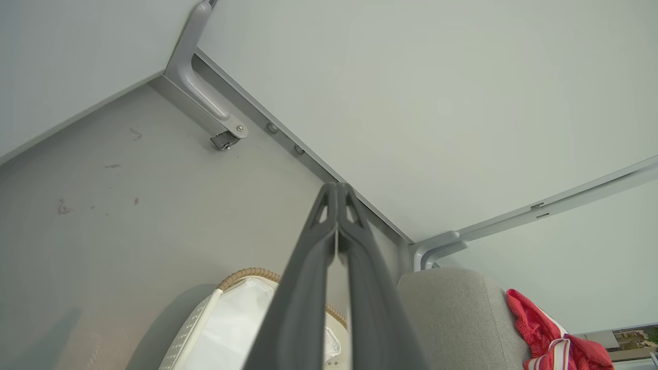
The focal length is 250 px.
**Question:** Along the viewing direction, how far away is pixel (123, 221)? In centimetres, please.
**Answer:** 41.4cm

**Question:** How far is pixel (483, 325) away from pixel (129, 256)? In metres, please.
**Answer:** 0.674m

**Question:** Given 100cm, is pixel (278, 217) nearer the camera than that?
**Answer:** yes

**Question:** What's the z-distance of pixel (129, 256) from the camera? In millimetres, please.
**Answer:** 398mm

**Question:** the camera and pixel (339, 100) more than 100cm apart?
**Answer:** no

